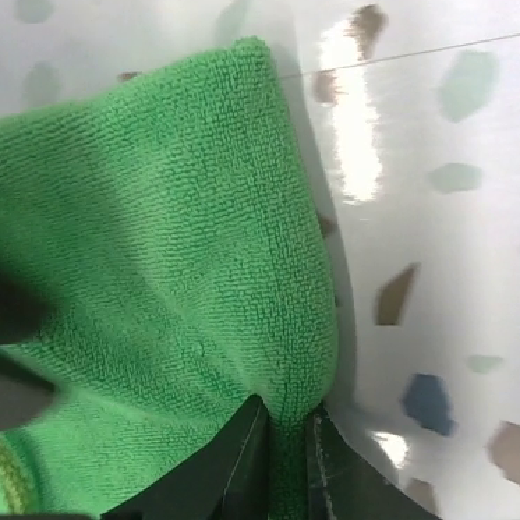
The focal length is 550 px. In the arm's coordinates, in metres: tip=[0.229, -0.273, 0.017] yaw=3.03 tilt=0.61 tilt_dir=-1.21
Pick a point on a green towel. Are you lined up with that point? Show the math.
Green towel: at (149, 202)
Where the gripper would land, going straight down: (288, 407)
Gap right in the picture ≈ -0.033 m
Gap up in the picture ≈ 0.055 m
Picture right, in the arm's axes = (cos(yaw), sin(yaw)) = (cos(3.03), sin(3.03)) = (-0.994, 0.111)
Picture up, in the arm's axes = (-sin(yaw), cos(yaw)) = (-0.111, -0.994)
Move = gap right × picture right + gap up × picture up = -0.033 × (-0.994, 0.111) + 0.055 × (-0.111, -0.994) = (0.027, -0.058) m
Goal = tip + move = (0.229, -0.273) + (0.027, -0.058) = (0.256, -0.331) m
Distance to move = √(0.027² + (-0.058)²) = 0.064 m
Lined up (within 0.02 m)? 0.064 ≥ 0.02, so no
